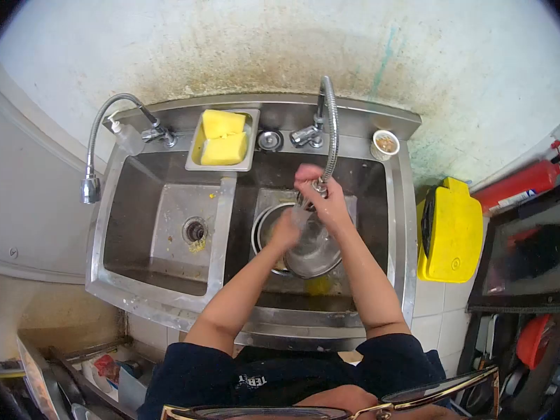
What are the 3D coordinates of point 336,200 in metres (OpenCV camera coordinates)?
(0.097, -0.017, 0.366)

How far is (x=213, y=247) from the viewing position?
1.691ft

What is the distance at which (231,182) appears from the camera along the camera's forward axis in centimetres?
55.3

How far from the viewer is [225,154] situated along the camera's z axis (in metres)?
0.487

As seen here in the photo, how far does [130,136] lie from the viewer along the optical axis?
1.767ft

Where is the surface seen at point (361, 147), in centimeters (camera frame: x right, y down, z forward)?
(23.8, -18.2, 58.0)

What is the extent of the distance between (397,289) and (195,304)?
507mm

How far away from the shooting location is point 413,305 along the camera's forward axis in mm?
427

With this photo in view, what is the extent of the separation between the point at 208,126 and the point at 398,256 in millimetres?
592

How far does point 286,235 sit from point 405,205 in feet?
1.055

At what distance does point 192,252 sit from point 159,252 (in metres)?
0.162

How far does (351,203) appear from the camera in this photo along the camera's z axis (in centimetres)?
81.6

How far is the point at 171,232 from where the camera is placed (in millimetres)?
825

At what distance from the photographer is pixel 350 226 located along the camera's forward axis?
0.366 metres

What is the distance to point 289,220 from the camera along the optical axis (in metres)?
0.478

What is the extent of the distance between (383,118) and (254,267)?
1.583 feet

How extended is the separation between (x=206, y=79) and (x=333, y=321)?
66.9 cm

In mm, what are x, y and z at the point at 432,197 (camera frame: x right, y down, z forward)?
(615, -51, 717)
